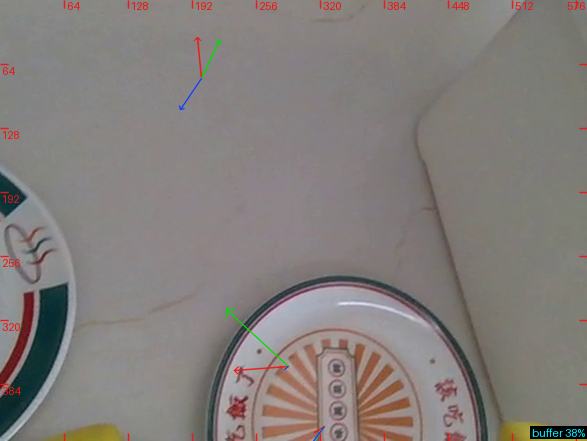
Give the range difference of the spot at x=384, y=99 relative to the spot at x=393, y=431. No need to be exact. 97 mm
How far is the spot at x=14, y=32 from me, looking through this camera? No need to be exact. 345 mm
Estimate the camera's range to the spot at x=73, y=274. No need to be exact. 288 mm
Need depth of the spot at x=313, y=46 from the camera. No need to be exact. 426 mm
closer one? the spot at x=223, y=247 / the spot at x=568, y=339 The spot at x=568, y=339
